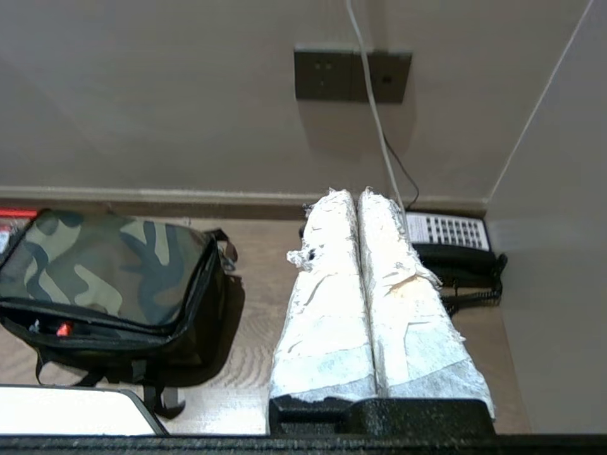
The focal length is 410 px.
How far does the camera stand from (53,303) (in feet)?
2.073

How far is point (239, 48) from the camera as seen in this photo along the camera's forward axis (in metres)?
0.626

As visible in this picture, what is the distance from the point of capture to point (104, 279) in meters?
0.656

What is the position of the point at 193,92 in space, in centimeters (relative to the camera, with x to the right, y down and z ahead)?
(-18.4, -22.7, 69.6)

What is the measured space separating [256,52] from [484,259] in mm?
562

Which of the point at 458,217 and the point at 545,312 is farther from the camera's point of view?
the point at 458,217

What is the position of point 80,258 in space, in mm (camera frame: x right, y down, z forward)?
(-359, 49, 674)

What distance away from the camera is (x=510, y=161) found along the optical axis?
30.30 inches

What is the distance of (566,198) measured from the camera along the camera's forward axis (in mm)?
588

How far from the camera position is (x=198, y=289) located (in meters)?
0.654

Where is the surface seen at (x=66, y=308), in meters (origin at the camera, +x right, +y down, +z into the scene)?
(-0.357, 0.121, 0.629)

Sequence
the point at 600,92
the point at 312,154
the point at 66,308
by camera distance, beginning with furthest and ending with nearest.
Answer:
the point at 312,154 > the point at 66,308 > the point at 600,92

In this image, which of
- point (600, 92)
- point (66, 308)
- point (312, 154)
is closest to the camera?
point (600, 92)

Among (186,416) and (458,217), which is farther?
(458,217)

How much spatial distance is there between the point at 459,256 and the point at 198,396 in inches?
21.46

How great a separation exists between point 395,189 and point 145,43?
50.0 cm

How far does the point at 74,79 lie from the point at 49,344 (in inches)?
16.68

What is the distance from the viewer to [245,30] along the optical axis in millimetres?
603

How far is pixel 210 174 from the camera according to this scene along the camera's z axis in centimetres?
85.3

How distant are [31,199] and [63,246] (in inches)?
13.57

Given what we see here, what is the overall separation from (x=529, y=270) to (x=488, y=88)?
317mm

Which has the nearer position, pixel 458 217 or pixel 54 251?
pixel 54 251

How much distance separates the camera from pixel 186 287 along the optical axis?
653 mm
